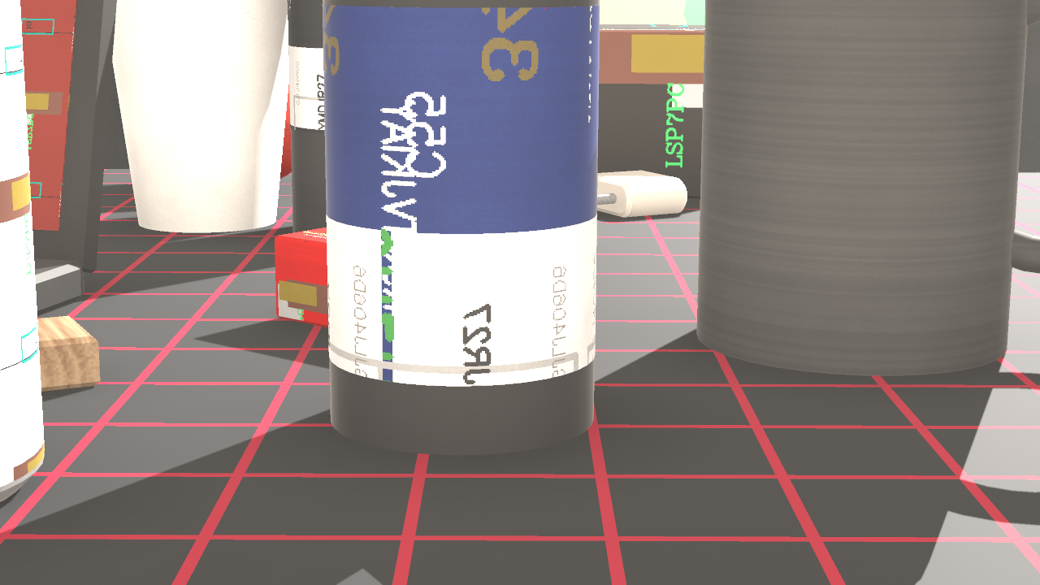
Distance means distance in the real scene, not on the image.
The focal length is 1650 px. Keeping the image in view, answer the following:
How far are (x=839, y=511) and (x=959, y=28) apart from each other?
0.477ft

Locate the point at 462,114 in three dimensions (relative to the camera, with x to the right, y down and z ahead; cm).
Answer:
(-1.2, -3.6, 33.4)

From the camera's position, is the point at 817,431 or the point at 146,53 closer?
the point at 817,431

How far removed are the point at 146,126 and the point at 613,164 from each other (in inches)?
8.22

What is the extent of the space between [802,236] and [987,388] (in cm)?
5.8

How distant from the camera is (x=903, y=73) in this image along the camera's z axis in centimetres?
40.1

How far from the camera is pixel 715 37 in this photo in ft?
1.413

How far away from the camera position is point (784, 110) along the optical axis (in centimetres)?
41.2

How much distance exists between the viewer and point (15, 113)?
0.308 meters

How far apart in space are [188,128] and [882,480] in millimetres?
359

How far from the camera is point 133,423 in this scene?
1.216 ft

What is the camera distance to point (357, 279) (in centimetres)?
35.0

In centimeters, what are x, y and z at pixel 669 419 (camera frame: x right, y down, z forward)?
(3.4, 2.9, 37.6)

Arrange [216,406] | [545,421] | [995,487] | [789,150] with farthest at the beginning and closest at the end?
[789,150], [216,406], [545,421], [995,487]

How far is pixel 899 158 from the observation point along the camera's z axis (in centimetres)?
40.5

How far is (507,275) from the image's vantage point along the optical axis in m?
0.342

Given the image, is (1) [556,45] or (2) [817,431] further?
(2) [817,431]
